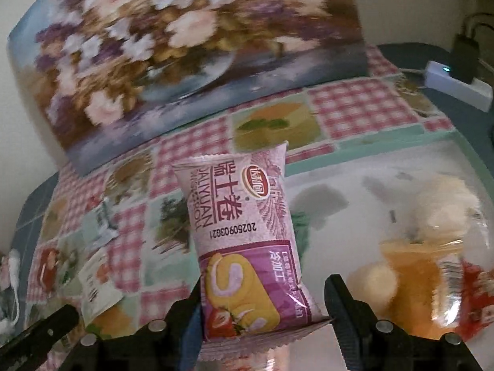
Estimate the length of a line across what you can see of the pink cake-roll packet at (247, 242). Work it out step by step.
Real size ≈ 4.1 cm
Edges: (196, 252), (293, 234)
Size in the image = √((293 − 196)² + (252 − 234)²) = 99 px
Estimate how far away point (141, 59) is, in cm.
28.3
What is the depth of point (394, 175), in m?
0.222
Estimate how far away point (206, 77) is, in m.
0.319
